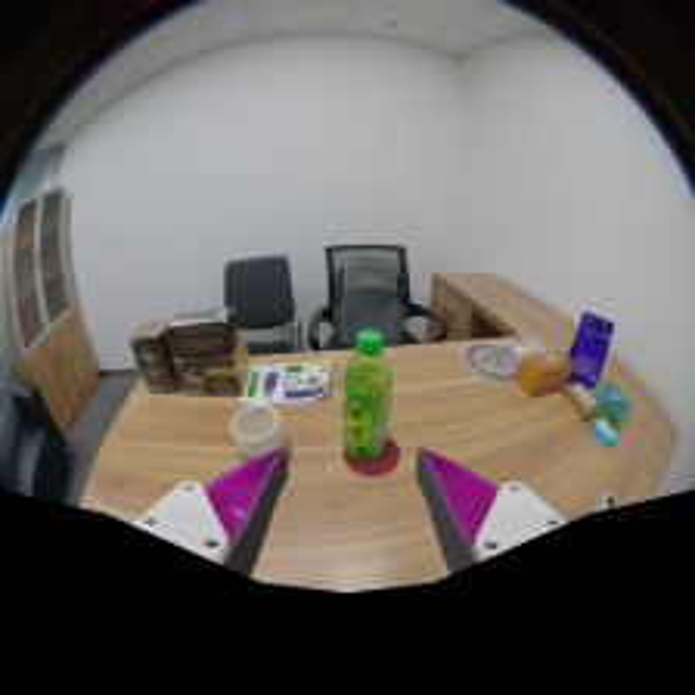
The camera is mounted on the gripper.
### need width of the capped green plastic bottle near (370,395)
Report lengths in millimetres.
55

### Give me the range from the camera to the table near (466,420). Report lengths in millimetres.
457

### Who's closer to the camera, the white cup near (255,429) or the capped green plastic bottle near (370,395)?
capped green plastic bottle

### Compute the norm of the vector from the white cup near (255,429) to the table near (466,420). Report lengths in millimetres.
371

